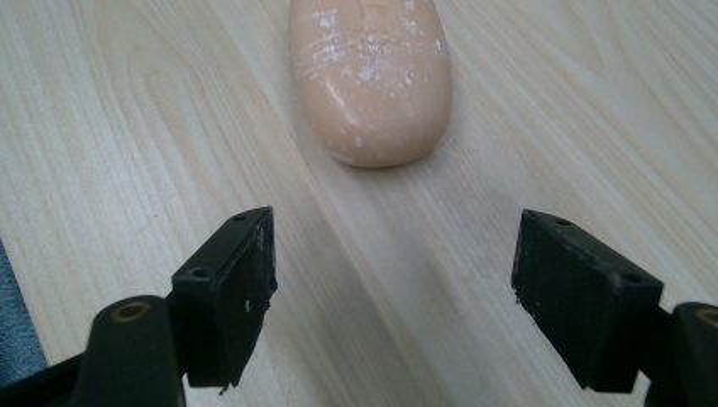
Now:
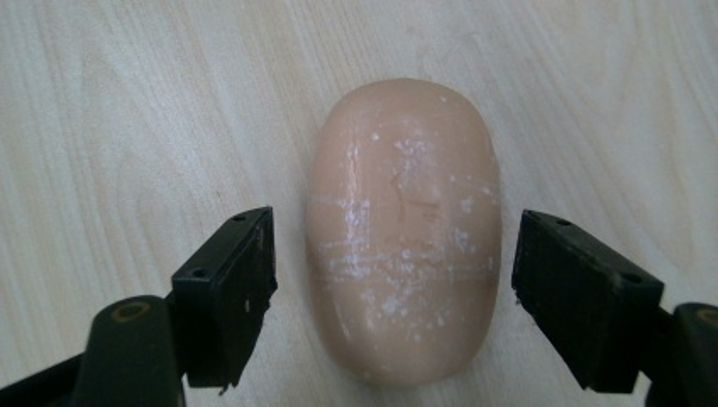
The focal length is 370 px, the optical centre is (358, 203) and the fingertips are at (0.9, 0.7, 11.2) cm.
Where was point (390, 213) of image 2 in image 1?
[354, 14]
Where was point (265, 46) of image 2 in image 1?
out of view
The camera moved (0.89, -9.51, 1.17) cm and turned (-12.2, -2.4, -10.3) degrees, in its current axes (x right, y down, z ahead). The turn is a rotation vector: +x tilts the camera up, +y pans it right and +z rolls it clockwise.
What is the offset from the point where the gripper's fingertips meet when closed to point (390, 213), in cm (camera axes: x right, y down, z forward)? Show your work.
Same point in image 1: (354, 14)
Lens distortion: small
Corrected for the turn = (354, 14) rotated by (12.2, 2.4, 10.3) degrees = (417, -95)
Parallax in y = -95 - 213 = -308 px
Pixels from centre = -95 - 203 = -298 px
Depth = (focal length * move down - pixels from centre * move ahead) / parallax = (370 * (-9.51) - (-298) * 1.17) / (-308) = (-3518.7 - (-348.66)) / (-308) = -3170.04 / (-308) = 10.3 cm
Right of the camera = (x - centre x) * depth / focal length = (390 - 358) * 10.3 / 370 = 0.9 cm
Down from the camera = (y - centre y) * depth / focal length = (213 - 203) * 10.3 / 370 = 0.3 cm
Offset = (right, down, depth) - fingertips = (0.9, 0.3, 10.3) - (0.9, 0.7, 11.2) = (0.0, -0.4, -0.9) cm
Would the fingertips close on that exact spot? yes
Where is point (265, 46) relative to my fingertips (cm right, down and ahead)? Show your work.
Same point in image 1: out of view, so can't triangulate
Estimated depth ≈ 13.0 cm
Right of the camera = (x - centre x) * depth / focal length = (265 - 358) * 13.0 / 370 = -3.3 cm
Down from the camera = (y - centre y) * depth / focal length = (46 - 203) * 13.0 / 370 = -5.5 cm
Offset = (right, down, depth) - fingertips = (-3.3, -5.5, 13.0) - (0.9, 0.7, 11.2) = (-4.2, -6.2, 1.8) cm
Would the fingertips close on that exact spot? no
